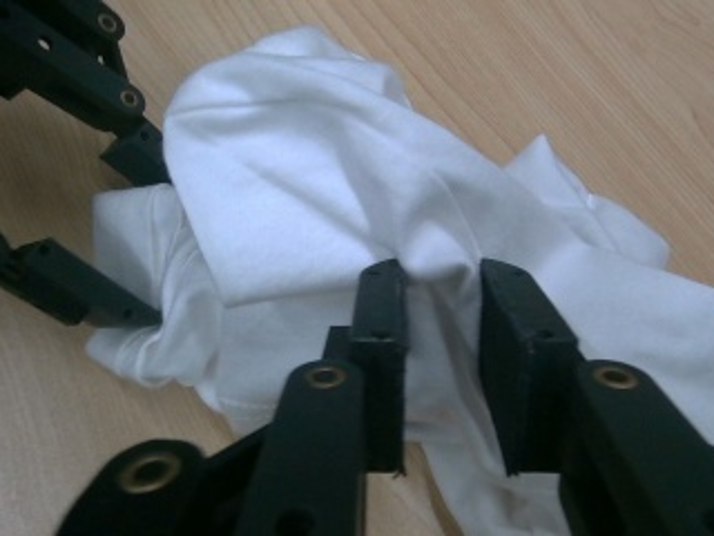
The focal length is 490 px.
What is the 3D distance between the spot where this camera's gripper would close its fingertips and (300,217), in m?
0.037

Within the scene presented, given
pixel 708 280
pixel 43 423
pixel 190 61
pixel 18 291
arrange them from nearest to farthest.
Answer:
pixel 18 291, pixel 43 423, pixel 708 280, pixel 190 61

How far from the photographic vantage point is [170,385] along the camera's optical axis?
16.6cm

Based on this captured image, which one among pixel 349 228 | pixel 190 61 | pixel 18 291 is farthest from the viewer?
pixel 190 61

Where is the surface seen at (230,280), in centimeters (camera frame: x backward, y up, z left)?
(-11.6, -0.3, 2.9)

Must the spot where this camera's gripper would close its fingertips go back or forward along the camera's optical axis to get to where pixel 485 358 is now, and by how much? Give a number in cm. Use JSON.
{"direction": "back", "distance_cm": 2.0}

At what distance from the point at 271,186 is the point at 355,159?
22 millimetres

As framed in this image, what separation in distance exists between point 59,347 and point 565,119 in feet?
0.734

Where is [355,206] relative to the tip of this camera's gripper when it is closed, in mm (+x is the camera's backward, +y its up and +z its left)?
(-5, 21, 19)

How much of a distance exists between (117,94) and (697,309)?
17.1 centimetres

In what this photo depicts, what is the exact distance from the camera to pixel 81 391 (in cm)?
16.5

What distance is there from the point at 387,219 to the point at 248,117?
4.6 centimetres

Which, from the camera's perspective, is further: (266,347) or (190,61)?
(190,61)

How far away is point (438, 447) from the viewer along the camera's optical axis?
5.14 inches

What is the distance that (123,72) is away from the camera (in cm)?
16.6

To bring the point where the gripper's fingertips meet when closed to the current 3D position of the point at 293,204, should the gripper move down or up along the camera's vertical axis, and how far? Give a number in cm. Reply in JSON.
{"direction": "up", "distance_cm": 2.2}

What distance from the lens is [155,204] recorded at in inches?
5.97

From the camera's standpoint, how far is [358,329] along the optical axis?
0.253 feet

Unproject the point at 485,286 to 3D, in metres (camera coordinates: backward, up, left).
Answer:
(-0.095, -0.004, -0.026)

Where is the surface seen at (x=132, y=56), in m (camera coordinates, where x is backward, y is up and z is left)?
(-0.219, 0.092, 0.097)

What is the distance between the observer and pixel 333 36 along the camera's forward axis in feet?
0.756

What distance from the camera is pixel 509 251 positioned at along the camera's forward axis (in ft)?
0.402

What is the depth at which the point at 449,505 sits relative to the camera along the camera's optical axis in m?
0.147

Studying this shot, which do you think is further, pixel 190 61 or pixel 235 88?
pixel 190 61

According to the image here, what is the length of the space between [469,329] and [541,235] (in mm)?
39

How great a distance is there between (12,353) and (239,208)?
0.349ft
